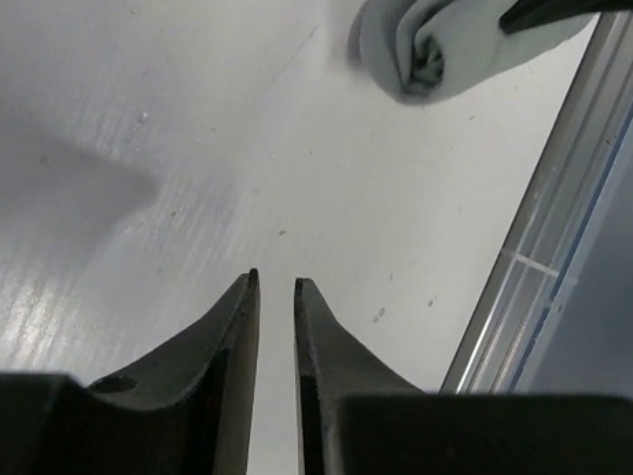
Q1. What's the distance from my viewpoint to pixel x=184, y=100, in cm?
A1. 18.6 cm

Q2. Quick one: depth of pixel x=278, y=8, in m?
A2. 0.197 m

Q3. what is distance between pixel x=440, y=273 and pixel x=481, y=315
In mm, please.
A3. 59 mm

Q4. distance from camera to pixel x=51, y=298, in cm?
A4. 17.8 cm

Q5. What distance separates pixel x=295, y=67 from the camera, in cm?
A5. 20.9 cm

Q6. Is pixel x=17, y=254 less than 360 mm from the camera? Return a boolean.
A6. True

